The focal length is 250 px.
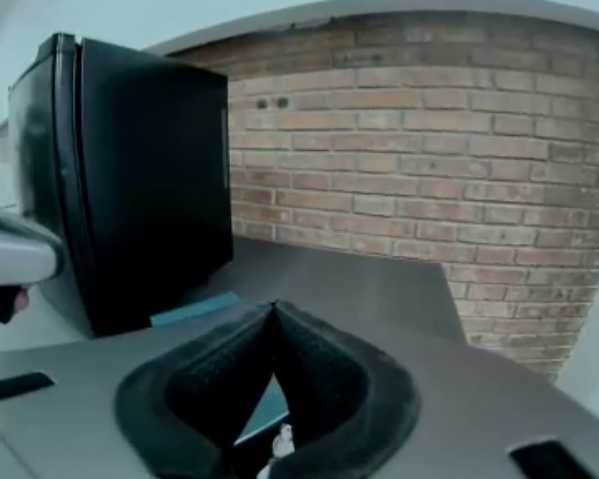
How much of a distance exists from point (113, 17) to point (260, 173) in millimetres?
934

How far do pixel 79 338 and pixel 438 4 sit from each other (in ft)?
3.395

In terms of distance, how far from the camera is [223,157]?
0.539 meters

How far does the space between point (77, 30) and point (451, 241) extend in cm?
184.5

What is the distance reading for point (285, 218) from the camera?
2.642ft

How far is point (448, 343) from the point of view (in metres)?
0.421

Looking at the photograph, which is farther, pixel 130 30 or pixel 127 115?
pixel 130 30

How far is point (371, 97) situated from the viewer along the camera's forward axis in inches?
23.22

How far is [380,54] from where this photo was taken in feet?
1.762

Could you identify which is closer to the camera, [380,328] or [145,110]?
[145,110]

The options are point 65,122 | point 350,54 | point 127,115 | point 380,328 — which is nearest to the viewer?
point 65,122

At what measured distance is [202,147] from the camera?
46.7 cm

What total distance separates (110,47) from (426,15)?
0.731 m

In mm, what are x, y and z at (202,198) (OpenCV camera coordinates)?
(-207, -82, 506)

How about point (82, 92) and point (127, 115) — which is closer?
point (82, 92)

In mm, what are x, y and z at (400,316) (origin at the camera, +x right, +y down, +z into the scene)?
(200, 160, 501)

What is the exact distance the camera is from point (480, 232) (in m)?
0.625

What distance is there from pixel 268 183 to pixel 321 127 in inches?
9.74

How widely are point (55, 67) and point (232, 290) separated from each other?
533mm

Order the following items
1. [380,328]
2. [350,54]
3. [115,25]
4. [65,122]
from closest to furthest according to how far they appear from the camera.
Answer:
1. [65,122]
2. [380,328]
3. [350,54]
4. [115,25]

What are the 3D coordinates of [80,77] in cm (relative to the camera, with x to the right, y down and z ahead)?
(-29.2, -19.8, 21.4)

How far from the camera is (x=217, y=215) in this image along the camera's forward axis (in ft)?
1.848

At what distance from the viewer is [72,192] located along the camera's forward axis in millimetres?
262
